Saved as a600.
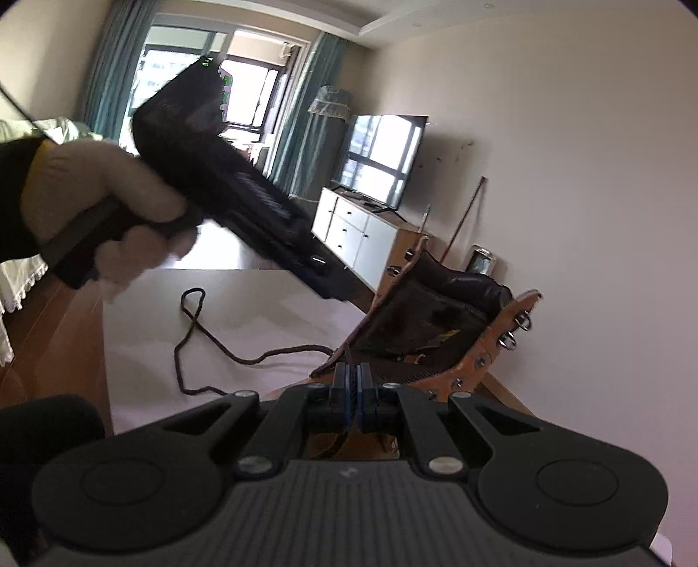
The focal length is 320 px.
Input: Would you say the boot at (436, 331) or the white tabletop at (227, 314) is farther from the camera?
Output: white tabletop
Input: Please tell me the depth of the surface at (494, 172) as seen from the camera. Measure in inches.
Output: 66.0
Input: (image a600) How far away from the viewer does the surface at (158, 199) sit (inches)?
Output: 6.7
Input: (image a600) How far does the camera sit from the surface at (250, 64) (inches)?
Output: 143.2
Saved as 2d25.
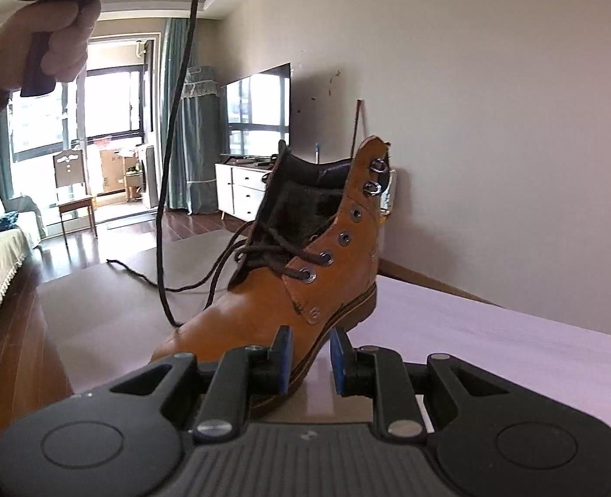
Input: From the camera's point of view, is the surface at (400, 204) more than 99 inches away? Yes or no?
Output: no
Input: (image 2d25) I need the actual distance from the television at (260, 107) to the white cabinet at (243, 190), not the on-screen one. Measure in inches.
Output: 27.8
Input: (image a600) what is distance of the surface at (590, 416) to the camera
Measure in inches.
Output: 42.6
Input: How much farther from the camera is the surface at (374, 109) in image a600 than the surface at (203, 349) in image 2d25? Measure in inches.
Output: 104.6
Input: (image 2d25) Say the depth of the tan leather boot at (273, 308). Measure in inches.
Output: 9.1
